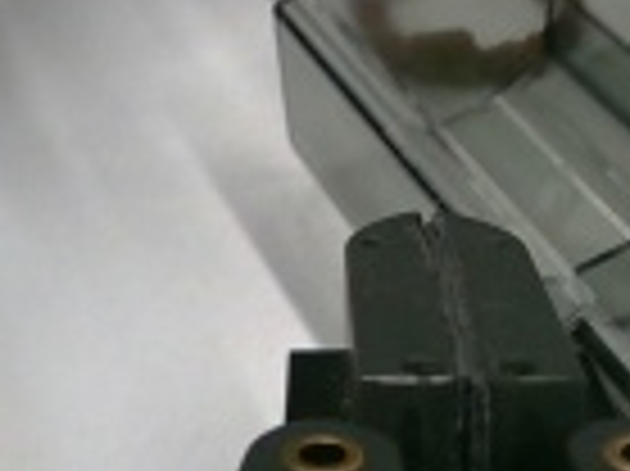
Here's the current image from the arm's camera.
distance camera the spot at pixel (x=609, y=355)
Roughly 3.8 inches

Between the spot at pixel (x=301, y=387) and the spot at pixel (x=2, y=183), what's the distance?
Roughly 5.3 inches

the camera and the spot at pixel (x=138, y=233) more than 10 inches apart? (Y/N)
N

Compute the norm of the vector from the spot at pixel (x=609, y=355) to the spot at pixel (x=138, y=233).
Roughly 4.6 inches

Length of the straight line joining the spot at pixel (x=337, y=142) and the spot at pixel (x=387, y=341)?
Roughly 3.5 inches

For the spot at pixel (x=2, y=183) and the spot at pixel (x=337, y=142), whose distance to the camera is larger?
The spot at pixel (x=2, y=183)

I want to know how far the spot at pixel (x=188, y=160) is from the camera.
Roughly 8.1 inches

